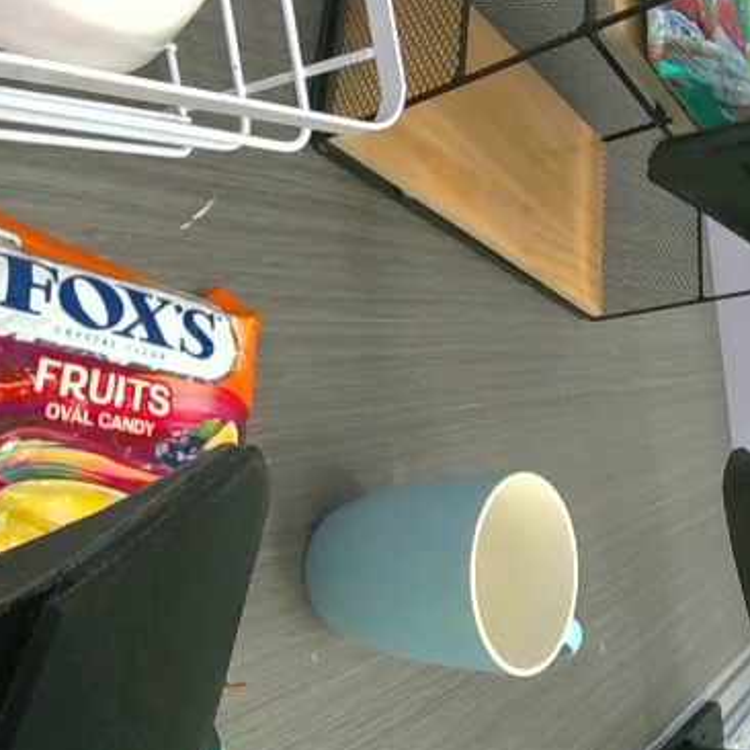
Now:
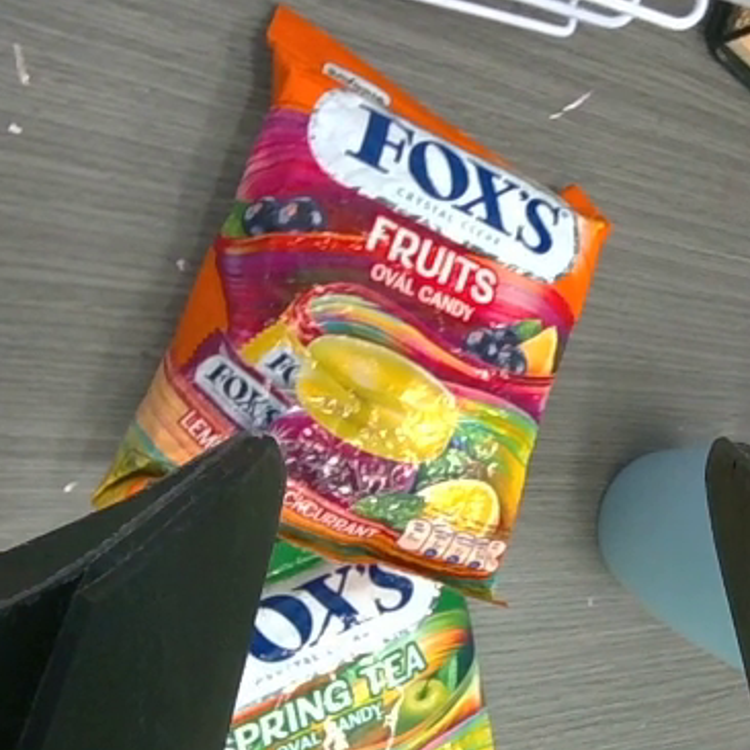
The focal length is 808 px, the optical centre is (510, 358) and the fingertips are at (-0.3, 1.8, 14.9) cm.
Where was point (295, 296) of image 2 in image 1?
out of view
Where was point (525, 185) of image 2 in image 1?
[177, 298]
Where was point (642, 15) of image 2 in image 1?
[253, 143]
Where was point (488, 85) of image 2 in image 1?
[115, 206]
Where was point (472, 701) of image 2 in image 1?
out of view
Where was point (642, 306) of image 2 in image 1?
[301, 380]
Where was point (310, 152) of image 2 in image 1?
out of view
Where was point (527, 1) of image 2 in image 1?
[141, 137]
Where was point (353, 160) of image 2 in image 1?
[1, 309]
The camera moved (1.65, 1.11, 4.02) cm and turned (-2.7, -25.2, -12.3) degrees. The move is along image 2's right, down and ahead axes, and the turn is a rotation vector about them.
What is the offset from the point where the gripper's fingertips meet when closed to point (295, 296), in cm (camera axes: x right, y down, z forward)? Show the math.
In image 1: out of view, so can't triangulate
Estimated depth ~ 22.5 cm
Right of the camera = (x - centre x) * depth / focal length = (295 - 510) * 22.5 / 808 = -6.0 cm
Down from the camera = (y - centre y) * depth / focal length = (296 - 358) * 22.5 / 808 = -1.7 cm
From the fingertips = (right, down, depth) - fingertips = (-6.0, -1.7, 22.5) - (-0.3, 1.8, 14.9) = (-5.7, -3.5, 7.6) cm
Would the fingertips close on that exact spot? no
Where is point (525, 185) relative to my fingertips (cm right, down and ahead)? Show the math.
In image 1: (177, 298)
Lens distortion: small
Without the rotation = (177, 298) rotated by (2.7, 25.2, 12.3) degrees = (569, 237)
Parallax in y = 237 - 185 = 52 px
Pixels from centre = 237 - 358 = -121 px
Depth = (focal length * move down - pixels from centre * move ahead) / parallax = (808 * 1.11 - (-121) * 4.02) / 52 = (896.88 - (-486.42)) / 52 = 1383.3 / 52 = 26.6 cm
Right of the camera = (x - centre x) * depth / focal length = (525 - 510) * 26.6 / 808 = 0.5 cm
Down from the camera = (y - centre y) * depth / focal length = (185 - 358) * 26.6 / 808 = -5.7 cm
From the fingertips = (right, down, depth) - fingertips = (0.5, -5.7, 26.6) - (-0.3, 1.8, 14.9) = (0.8, -7.5, 11.7) cm
Would the fingertips close on that exact spot? no
